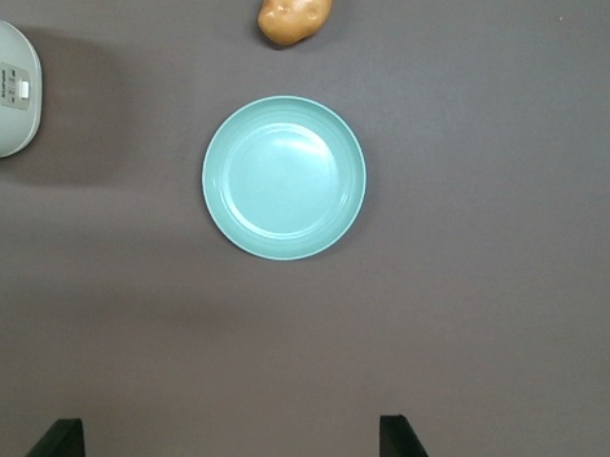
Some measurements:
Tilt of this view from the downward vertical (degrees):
9
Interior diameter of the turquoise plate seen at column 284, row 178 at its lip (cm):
18.4
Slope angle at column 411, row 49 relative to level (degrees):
0
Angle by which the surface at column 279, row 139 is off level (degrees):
2
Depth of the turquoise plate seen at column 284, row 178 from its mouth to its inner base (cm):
1.5
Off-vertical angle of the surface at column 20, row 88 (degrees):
3
